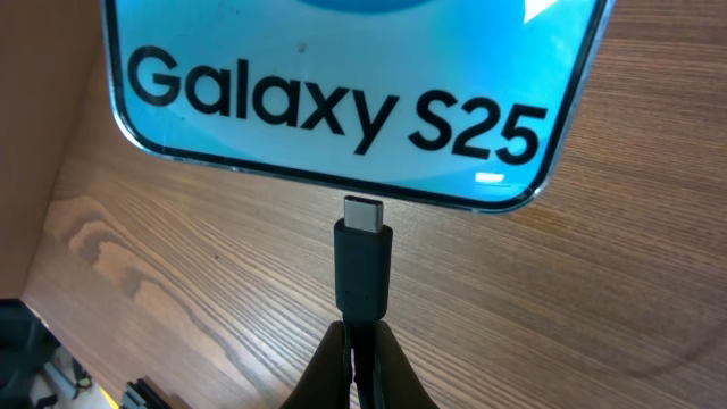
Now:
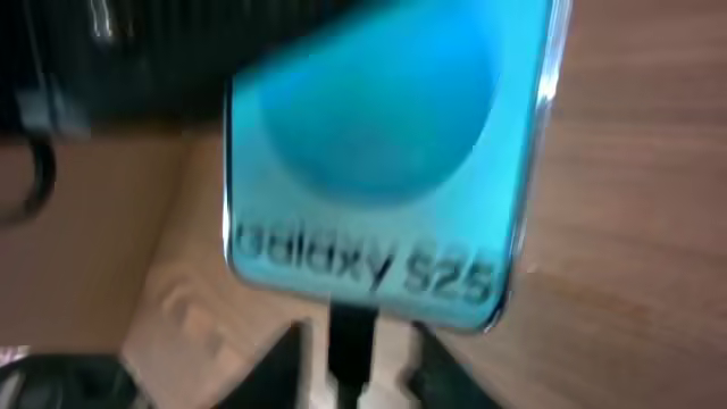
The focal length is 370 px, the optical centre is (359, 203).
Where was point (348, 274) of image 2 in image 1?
moved
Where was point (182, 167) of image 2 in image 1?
[82, 88]
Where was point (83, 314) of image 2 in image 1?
out of view
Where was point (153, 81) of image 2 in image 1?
moved
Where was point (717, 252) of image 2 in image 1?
[630, 167]
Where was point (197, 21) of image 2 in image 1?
moved
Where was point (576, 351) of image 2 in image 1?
[499, 265]
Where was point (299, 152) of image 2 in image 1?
moved
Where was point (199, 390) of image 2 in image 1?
[117, 330]
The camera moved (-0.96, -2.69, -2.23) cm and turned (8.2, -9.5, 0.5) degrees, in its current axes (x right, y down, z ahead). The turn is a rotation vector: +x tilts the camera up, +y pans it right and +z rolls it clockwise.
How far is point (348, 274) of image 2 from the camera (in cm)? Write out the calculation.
In image 1: it moved, so can't triangulate
Depth: about 7.8 cm
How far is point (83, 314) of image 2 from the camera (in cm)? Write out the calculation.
In image 1: out of view, so can't triangulate
Depth: about 73.5 cm
